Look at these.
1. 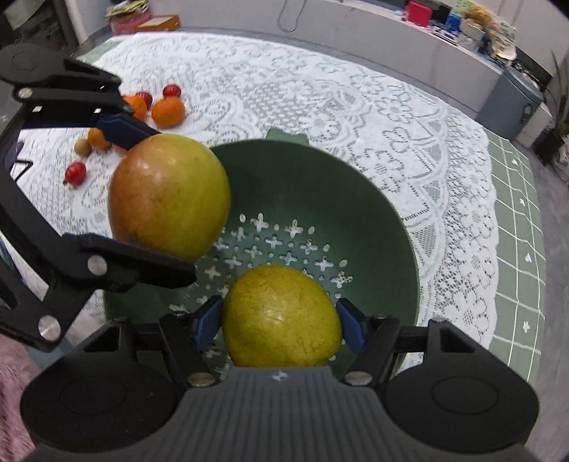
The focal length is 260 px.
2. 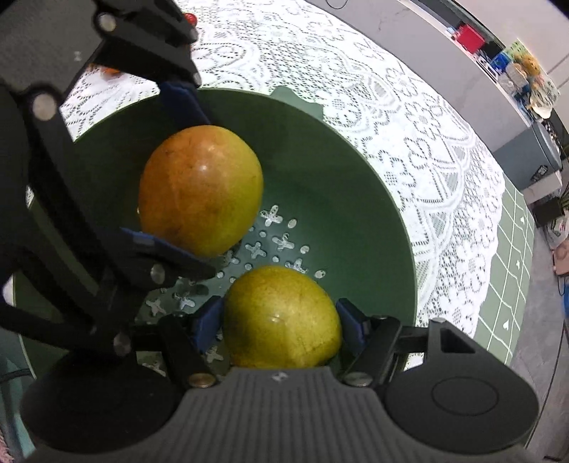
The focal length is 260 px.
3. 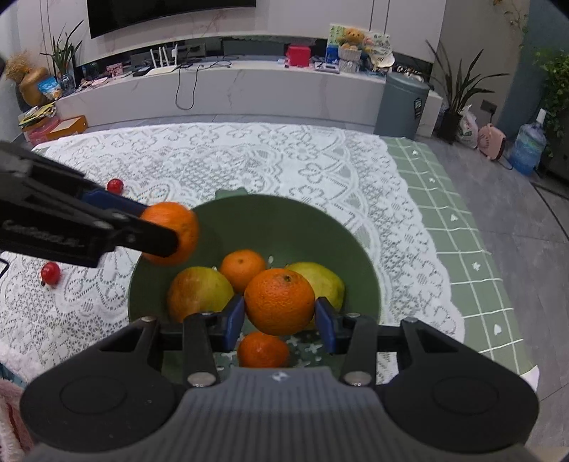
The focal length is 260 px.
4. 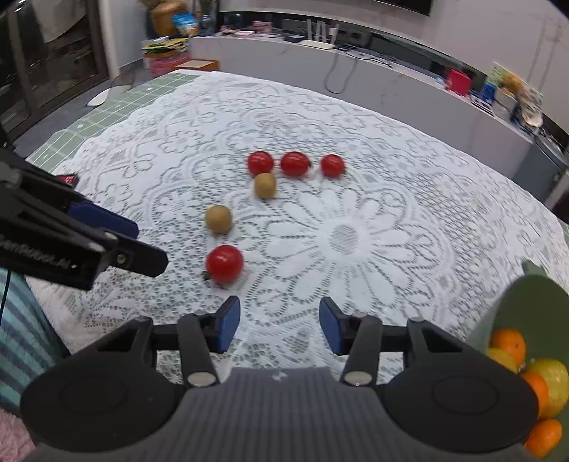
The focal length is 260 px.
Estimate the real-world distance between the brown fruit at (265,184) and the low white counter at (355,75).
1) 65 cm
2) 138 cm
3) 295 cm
2)
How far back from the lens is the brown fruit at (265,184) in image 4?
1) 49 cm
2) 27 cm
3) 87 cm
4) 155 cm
2)
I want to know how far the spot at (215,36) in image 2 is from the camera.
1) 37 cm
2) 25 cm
2)
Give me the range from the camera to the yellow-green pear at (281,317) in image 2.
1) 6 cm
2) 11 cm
2)
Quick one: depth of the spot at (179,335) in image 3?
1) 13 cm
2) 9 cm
2)
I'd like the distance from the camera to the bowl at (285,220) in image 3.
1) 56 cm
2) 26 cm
2)
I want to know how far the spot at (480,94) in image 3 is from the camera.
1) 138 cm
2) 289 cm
1)
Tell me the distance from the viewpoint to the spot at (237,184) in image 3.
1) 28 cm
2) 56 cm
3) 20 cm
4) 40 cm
4)
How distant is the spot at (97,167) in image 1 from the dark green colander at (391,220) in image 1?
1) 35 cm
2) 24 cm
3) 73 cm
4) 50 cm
1)
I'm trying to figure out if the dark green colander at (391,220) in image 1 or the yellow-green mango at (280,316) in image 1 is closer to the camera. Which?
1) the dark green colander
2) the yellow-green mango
2)
